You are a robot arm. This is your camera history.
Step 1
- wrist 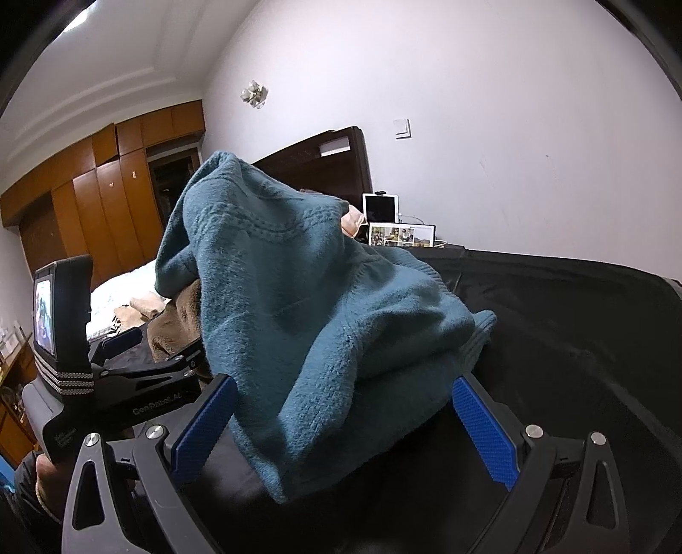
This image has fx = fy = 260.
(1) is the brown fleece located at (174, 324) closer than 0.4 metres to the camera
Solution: Yep.
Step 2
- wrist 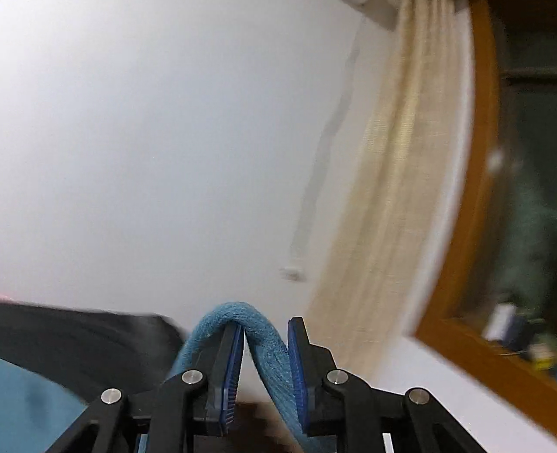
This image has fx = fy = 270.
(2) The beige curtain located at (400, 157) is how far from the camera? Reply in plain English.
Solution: 0.904 metres or so.
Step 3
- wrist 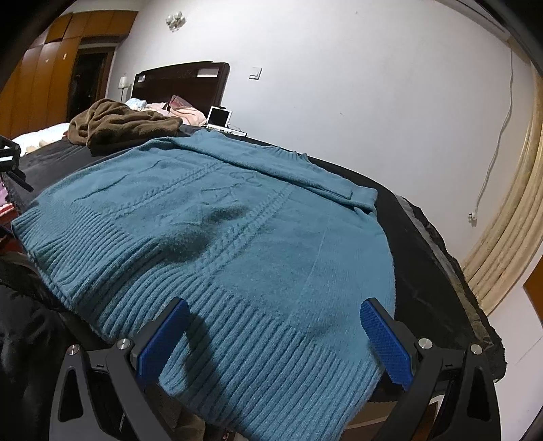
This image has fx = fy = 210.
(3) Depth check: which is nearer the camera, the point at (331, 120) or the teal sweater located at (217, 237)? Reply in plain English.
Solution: Pretty sure it's the teal sweater located at (217, 237).
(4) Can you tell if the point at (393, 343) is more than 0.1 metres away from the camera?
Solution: Nope.
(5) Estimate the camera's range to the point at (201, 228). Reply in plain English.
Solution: About 0.184 metres from the camera.
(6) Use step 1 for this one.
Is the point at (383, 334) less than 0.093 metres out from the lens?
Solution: Nope.
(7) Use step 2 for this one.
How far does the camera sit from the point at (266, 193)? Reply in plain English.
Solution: The point at (266, 193) sits about 0.929 metres away.
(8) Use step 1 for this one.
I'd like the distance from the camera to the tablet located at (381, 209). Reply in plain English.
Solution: 1.071 metres, roughly.
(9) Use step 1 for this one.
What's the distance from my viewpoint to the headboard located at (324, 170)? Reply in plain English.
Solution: Somewhere near 1.400 metres.
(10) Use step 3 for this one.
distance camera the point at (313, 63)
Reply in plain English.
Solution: Around 0.870 metres.
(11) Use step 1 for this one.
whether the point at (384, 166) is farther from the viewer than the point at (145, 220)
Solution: Nope.
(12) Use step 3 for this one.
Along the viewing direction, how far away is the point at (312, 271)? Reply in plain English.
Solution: About 0.188 metres.
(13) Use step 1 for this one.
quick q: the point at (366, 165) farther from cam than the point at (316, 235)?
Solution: Yep.
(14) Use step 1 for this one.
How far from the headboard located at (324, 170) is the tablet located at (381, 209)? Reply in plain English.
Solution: I get 0.565 metres.
